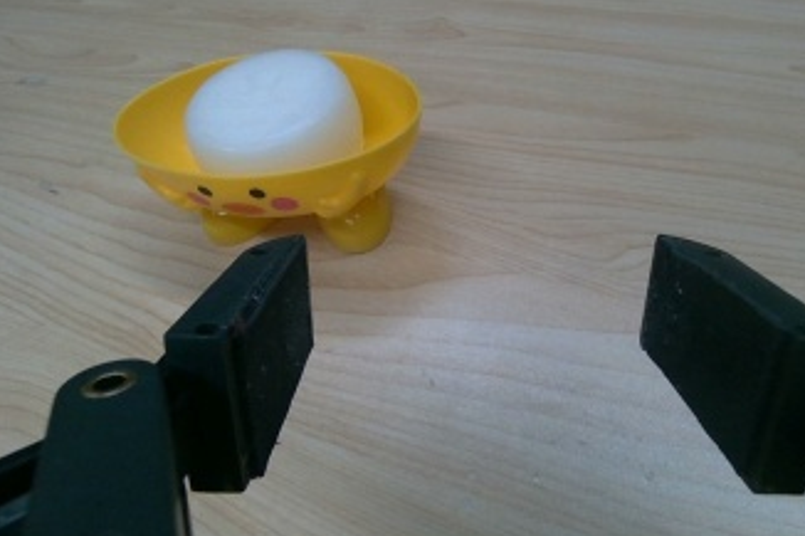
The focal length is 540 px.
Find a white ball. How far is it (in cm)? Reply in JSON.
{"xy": [272, 119], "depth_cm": 19.1}
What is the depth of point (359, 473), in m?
0.173
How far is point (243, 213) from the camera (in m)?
0.204
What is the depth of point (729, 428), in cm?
8.2
